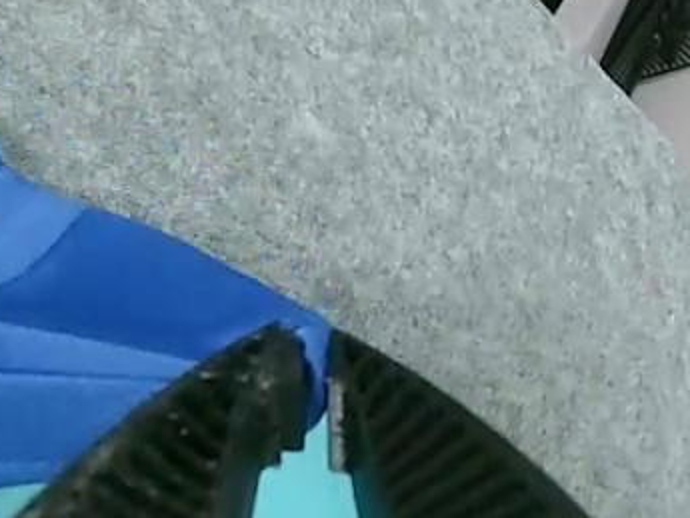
Q: In this picture, how far from the camera is the surface at (71, 297) (m)? A rough figure will do. Return JSON.
A: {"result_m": 0.23}
Q: In this picture, how far from the camera is the surface at (135, 459) (m)? A rough figure will do. Return JSON.
A: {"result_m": 0.10}
Q: In this picture, how far from the camera is the surface at (369, 15) (m)? A rough figure will do. Return JSON.
A: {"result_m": 0.32}
Q: In this picture, how far from the camera is the surface at (545, 505) (m)? A rough figure will do. Return JSON.
A: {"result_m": 0.10}
Q: In this picture, how far from the camera is the surface at (463, 141) (m)? A rough figure will do. Return JSON.
A: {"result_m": 0.34}
Q: In this picture, how far from the camera is the surface at (249, 111) (m)? A rough figure will do. Return JSON.
A: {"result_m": 0.30}
Q: The surface at (99, 47) is less than 0.61 meters from camera, true? Return JSON.
A: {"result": true}
